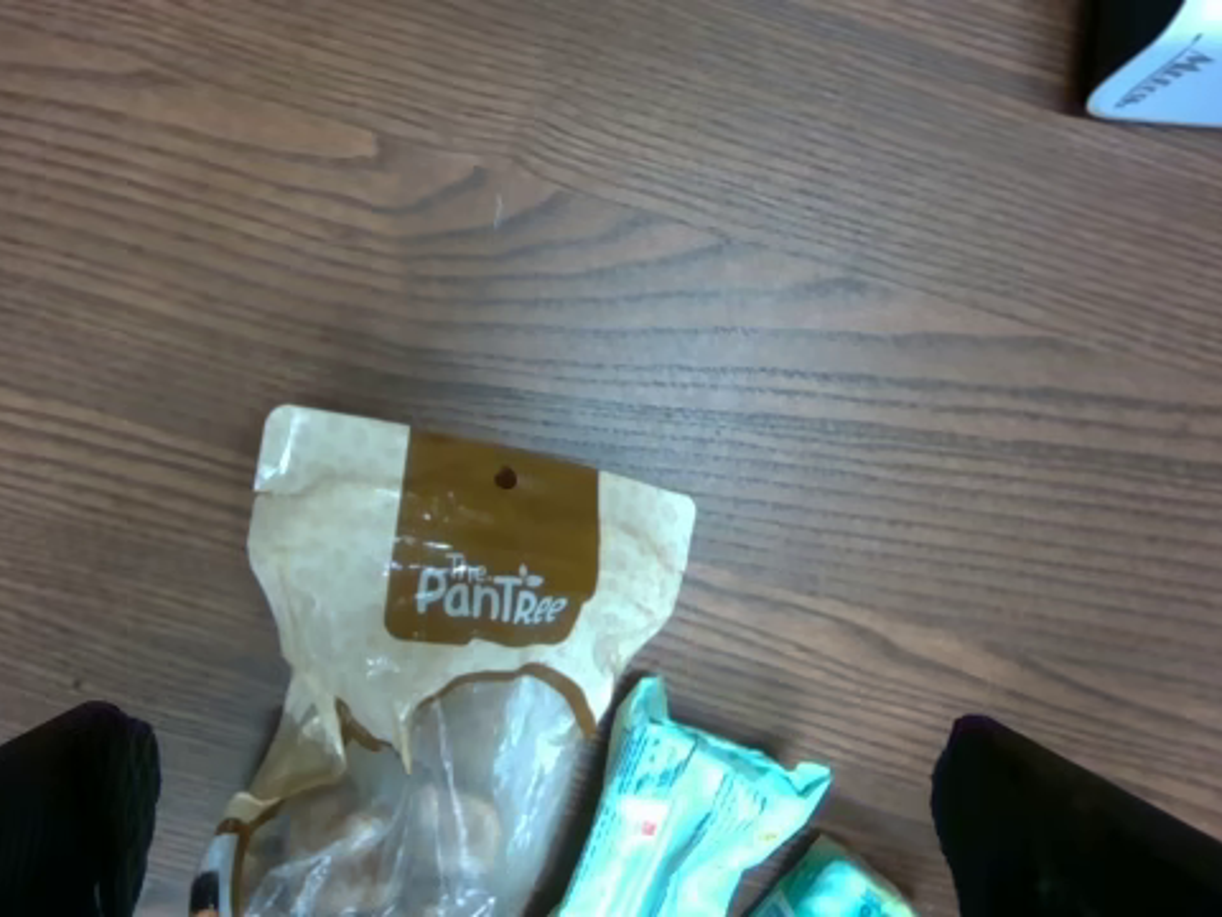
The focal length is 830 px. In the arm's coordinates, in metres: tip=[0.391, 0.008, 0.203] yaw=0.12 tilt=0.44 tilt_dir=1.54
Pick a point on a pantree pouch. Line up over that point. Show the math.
Pantree pouch: pixel (469, 564)
Going straight down, the gripper lands at: (494, 561)
Gap right in the picture: about -0.008 m
Gap up in the picture: about 0.000 m
Picture right, in the arm's axes = (cos(yaw), sin(yaw)) = (cos(0.12), sin(0.12)) = (0.993, 0.120)
Picture up, in the arm's axes = (-sin(yaw), cos(yaw)) = (-0.120, 0.993)
Move = gap right * picture right + gap up * picture up = -0.008 * (0.993, 0.120) + 0.000 * (-0.120, 0.993) = (-0.008, -0.001) m
Goal = tip + move = (0.391, 0.008) + (-0.008, -0.001) = (0.383, 0.007) m
Length of the move = sqrt((-0.008)^2 + (-0.001)^2) = 0.008 m
Lined up before the move (within 0.02 m)? 0.008 < 0.02, so yes
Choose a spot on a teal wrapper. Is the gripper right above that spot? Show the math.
Teal wrapper: pixel (701, 806)
Going straight down, the gripper lands at: (494, 561)
Gap right in the picture: about 0.070 m
Gap up in the picture: about -0.084 m
Picture right, in the arm's axes = (cos(yaw), sin(yaw)) = (cos(0.12), sin(0.12)) = (0.993, 0.120)
Picture up, in the arm's axes = (-sin(yaw), cos(yaw)) = (-0.120, 0.993)
Move = gap right * picture right + gap up * picture up = 0.070 * (0.993, 0.120) + (-0.084) * (-0.120, 0.993) = (0.080, -0.075) m
Goal = tip + move = (0.391, 0.008) + (0.080, -0.075) = (0.471, -0.067) m
Length of the move = sqrt(0.080^2 + (-0.075)^2) = 0.110 m
Lined up (within 0.02 m)? 0.110 >= 0.02, so no
